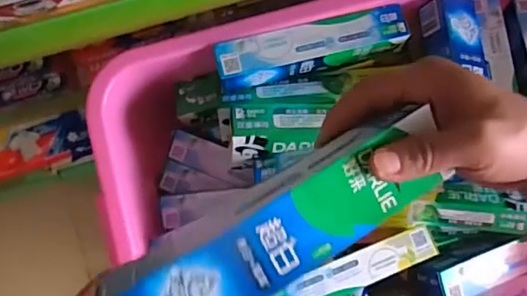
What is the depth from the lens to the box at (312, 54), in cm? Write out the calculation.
Opposite edges: (216, 69), (407, 25)
Real span across the line of sight ≈ 20.5 cm
Span in the image = √((407 − 216)² + (69 − 25)²) = 196 px
Focal length ≈ 520 px
Distance from the camera = focal length × real span / span in the image = 520 × 20.5 / 196 = 54.4 cm
